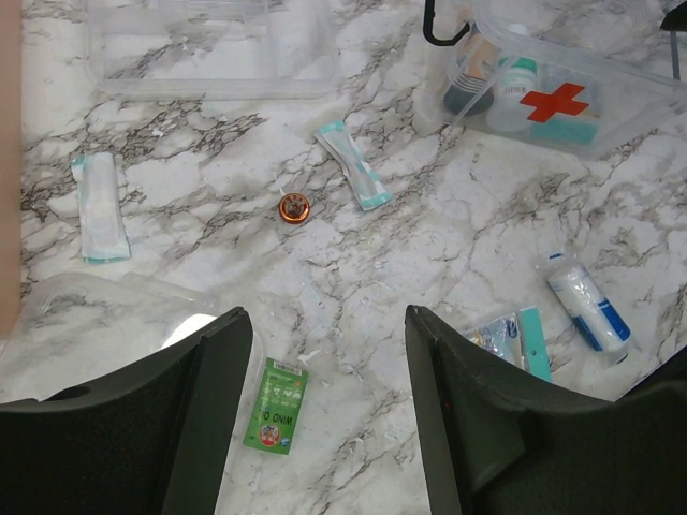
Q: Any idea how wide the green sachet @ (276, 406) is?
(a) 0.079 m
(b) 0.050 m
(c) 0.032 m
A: c
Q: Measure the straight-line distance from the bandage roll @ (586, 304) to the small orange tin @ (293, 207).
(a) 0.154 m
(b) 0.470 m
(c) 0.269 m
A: c
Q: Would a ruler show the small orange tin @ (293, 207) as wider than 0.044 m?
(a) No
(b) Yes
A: a
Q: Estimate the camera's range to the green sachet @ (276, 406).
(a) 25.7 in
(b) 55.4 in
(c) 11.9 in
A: c
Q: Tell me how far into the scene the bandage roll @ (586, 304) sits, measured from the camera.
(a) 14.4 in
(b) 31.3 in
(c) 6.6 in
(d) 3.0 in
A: a
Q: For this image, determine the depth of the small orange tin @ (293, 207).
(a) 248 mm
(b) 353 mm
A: b
